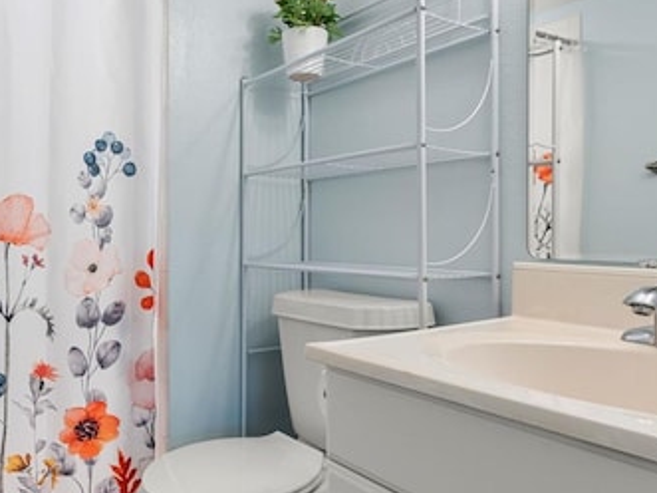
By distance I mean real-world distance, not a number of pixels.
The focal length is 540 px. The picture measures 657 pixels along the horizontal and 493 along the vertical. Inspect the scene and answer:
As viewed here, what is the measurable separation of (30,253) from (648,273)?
4.33ft

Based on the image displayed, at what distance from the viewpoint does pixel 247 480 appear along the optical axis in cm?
119

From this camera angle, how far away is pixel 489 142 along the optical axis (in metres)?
1.36

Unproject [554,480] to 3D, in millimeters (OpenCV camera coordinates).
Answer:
(215, 232, 600)

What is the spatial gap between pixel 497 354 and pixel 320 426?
0.59 meters

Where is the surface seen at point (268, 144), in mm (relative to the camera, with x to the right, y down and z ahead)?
(-205, -330, 1759)

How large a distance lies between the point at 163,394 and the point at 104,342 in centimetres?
24

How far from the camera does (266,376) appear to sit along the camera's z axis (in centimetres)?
173

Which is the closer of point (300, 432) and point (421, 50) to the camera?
point (421, 50)

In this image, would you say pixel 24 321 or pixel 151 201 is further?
pixel 151 201

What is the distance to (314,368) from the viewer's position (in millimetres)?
1438

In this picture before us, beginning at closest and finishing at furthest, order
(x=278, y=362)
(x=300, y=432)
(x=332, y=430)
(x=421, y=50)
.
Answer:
(x=332, y=430)
(x=421, y=50)
(x=300, y=432)
(x=278, y=362)

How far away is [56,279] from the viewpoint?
4.39ft

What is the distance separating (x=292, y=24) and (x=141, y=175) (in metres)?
0.59

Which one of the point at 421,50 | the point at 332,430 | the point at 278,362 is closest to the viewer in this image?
the point at 332,430

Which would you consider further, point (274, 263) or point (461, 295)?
point (274, 263)

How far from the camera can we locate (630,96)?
114 centimetres

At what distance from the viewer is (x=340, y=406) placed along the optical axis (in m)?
0.82

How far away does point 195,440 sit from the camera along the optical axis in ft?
5.16

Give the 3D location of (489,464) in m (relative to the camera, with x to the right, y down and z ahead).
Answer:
(0.17, 0.24, 0.65)

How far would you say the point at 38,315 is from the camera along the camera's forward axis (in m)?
1.30

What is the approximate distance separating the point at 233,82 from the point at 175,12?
26 centimetres

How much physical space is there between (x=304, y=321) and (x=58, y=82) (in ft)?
3.02
